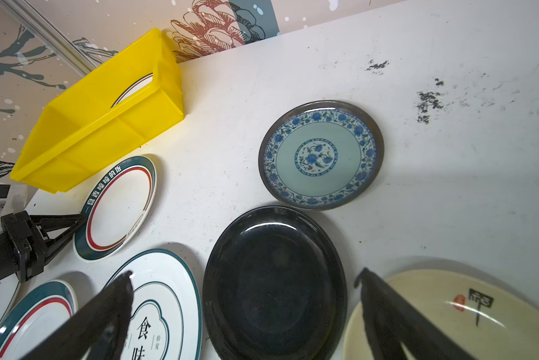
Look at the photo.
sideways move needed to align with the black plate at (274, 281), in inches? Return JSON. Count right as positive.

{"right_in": 1.1}

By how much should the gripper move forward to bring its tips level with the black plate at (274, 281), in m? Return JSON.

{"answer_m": 0.097}

